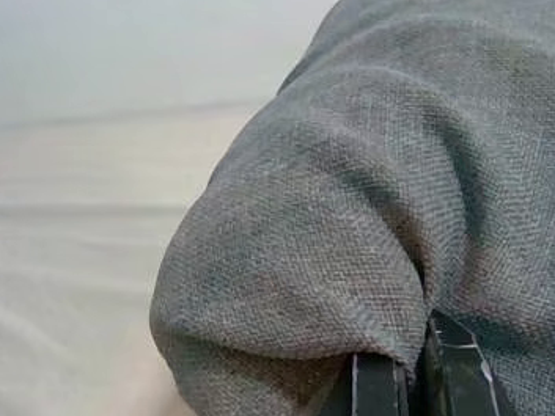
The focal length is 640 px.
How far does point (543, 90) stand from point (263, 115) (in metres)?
0.052

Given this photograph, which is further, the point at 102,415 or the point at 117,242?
the point at 117,242

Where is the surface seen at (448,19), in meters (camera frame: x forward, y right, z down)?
(0.132, 0.035, -0.039)

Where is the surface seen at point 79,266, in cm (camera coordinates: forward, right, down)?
(61.2, -17.8, 5.4)

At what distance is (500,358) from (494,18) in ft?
0.271

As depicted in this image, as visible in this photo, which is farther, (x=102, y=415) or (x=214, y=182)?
(x=102, y=415)

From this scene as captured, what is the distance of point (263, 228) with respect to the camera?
9.9cm

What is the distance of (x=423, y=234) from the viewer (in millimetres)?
98

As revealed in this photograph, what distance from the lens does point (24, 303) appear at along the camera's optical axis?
578 millimetres

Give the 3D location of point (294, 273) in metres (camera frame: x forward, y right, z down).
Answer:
(0.093, 0.003, 0.010)

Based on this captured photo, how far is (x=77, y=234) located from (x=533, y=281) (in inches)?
23.97

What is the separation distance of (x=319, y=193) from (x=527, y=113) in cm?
4.3

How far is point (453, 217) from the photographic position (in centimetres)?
10.4

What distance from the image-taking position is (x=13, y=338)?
1.772 ft

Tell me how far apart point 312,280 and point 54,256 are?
1.912 feet

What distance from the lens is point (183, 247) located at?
0.344 feet

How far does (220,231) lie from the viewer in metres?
0.102

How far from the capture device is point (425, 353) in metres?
0.093

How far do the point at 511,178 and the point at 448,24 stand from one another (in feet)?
0.134

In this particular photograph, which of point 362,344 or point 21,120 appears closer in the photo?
point 362,344

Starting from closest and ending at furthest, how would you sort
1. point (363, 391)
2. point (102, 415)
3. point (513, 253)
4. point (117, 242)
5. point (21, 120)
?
1. point (363, 391)
2. point (513, 253)
3. point (102, 415)
4. point (117, 242)
5. point (21, 120)

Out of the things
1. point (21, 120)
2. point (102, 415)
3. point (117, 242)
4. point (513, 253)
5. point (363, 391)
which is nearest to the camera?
point (363, 391)

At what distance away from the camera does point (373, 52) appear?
0.444 feet
